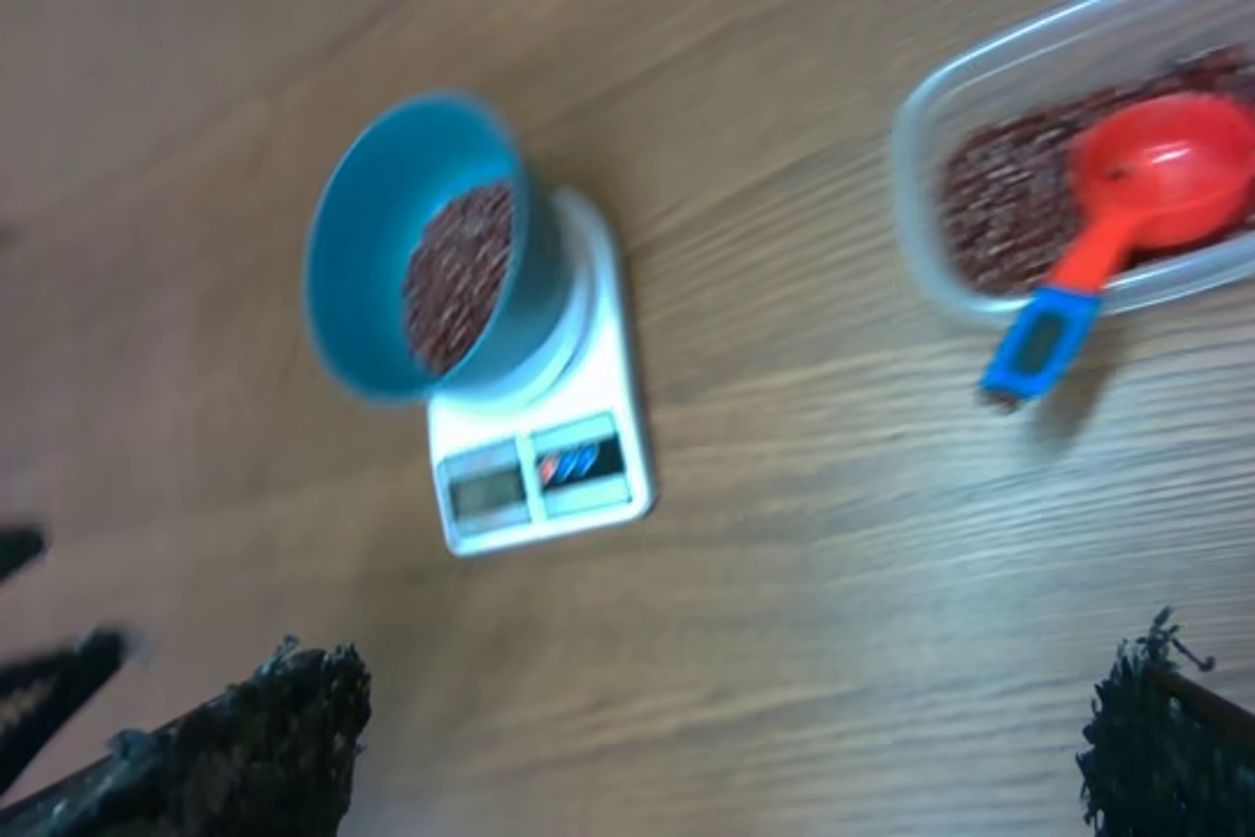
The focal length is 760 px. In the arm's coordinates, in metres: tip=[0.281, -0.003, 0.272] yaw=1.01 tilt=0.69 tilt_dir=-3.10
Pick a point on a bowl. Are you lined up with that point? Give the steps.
Bowl: at (435, 149)
Going straight down, the gripper lands at: (1000, 560)
Gap right in the picture ≈ -0.300 m
Gap up in the picture ≈ 0.231 m
Picture right, in the arm's axes = (cos(yaw), sin(yaw)) = (cos(1.01), sin(1.01)) = (0.532, 0.847)
Picture up, in the arm's axes = (-sin(yaw), cos(yaw)) = (-0.847, 0.532)
Move = gap right * picture right + gap up * picture up = -0.300 * (0.532, 0.847) + 0.231 * (-0.847, 0.532) = (-0.355, -0.131) m
Target = tip + move = (0.281, -0.003) + (-0.355, -0.131) = (-0.074, -0.134) m
Length of the move = sqrt((-0.355)^2 + (-0.131)^2) = 0.378 m
Lined up (within 0.02 m)? 0.378 >= 0.02, so no
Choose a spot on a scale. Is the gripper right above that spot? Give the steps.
Scale: at (540, 456)
Going straight down, the gripper lands at: (1000, 560)
Gap right in the picture ≈ -0.258 m
Gap up in the picture ≈ 0.053 m
Picture right, in the arm's axes = (cos(yaw), sin(yaw)) = (cos(1.01), sin(1.01)) = (0.532, 0.847)
Picture up, in the arm's axes = (-sin(yaw), cos(yaw)) = (-0.847, 0.532)
Move = gap right * picture right + gap up * picture up = -0.258 * (0.532, 0.847) + 0.053 * (-0.847, 0.532) = (-0.182, -0.190) m
Target = tip + move = (0.281, -0.003) + (-0.182, -0.190) = (0.099, -0.193) m
Length of the move = sqrt((-0.182)^2 + (-0.190)^2) = 0.263 m
Lined up (within 0.02 m)? 0.263 >= 0.02, so no
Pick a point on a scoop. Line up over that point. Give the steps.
Scoop: at (1170, 161)
Going straight down, the gripper lands at: (1000, 560)
Gap right in the picture ≈ 0.076 m
Gap up in the picture ≈ 0.163 m
Picture right, in the arm's axes = (cos(yaw), sin(yaw)) = (cos(1.01), sin(1.01)) = (0.532, 0.847)
Picture up, in the arm's axes = (-sin(yaw), cos(yaw)) = (-0.847, 0.532)
Move = gap right * picture right + gap up * picture up = 0.076 * (0.532, 0.847) + 0.163 * (-0.847, 0.532) = (-0.098, 0.151) m
Target = tip + move = (0.281, -0.003) + (-0.098, 0.151) = (0.183, 0.148) m
Length of the move = sqrt((-0.098)^2 + 0.151^2) = 0.180 m
Lined up already (within 0.02 m)? 0.180 >= 0.02, so no
